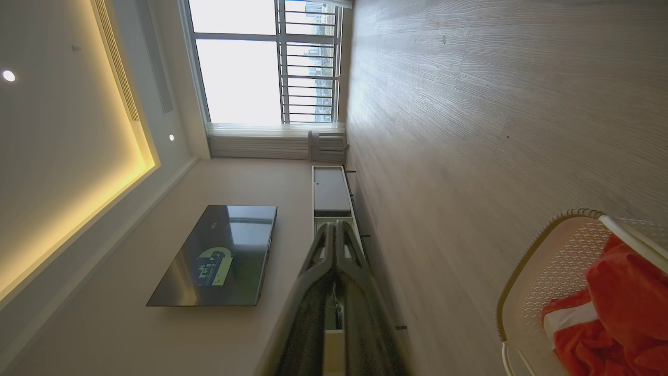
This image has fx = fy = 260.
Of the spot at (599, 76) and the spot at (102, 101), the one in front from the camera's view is the spot at (599, 76).
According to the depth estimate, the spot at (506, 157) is 0.7 m from the camera.
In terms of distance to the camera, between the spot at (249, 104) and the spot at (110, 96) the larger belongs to the spot at (249, 104).
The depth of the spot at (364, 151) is 2.5 m.
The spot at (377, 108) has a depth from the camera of 2.0 m.
